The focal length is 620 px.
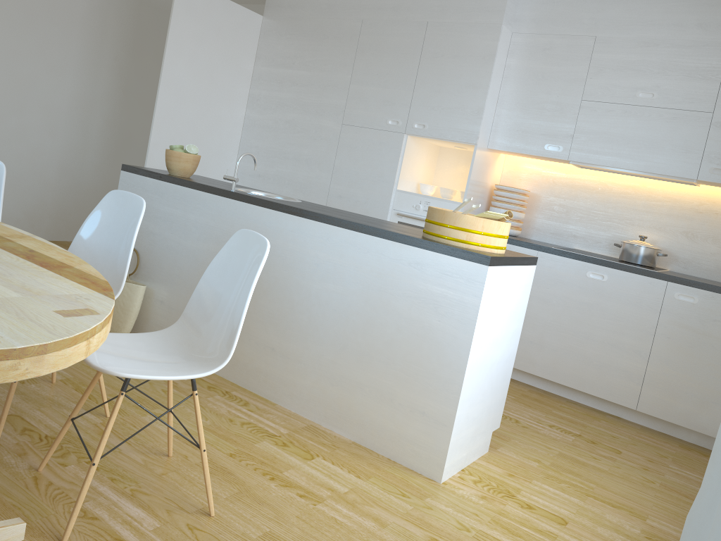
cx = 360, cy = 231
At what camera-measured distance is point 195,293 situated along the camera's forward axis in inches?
87.9

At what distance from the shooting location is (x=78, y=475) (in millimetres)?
2072

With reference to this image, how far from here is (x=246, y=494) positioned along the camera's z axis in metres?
2.16

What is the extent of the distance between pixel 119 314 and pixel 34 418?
1137 millimetres

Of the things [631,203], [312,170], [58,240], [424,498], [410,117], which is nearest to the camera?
[424,498]

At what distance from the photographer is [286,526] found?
202cm

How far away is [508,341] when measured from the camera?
2862 millimetres

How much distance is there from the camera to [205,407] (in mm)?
2815

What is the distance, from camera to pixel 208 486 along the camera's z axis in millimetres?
1983

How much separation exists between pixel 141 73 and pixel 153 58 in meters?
0.20

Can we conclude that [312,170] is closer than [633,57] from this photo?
No

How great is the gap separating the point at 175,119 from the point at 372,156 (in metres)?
1.63

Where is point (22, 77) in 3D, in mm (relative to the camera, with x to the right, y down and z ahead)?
(-2895, -1311, 5332)

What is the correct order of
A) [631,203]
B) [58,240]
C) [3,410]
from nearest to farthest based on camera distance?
[3,410] → [631,203] → [58,240]

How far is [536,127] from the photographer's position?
4.41m

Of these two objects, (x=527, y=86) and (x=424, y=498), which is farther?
(x=527, y=86)

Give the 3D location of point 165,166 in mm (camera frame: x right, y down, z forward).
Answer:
(-1594, -527, 5085)

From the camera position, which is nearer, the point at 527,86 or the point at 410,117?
the point at 527,86

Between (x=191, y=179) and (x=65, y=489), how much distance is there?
197 cm

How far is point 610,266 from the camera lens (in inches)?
154

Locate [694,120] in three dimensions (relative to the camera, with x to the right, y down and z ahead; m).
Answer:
(2.07, -0.68, 3.86)

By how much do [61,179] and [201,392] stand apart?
3711 millimetres

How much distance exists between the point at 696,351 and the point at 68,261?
3.39 metres
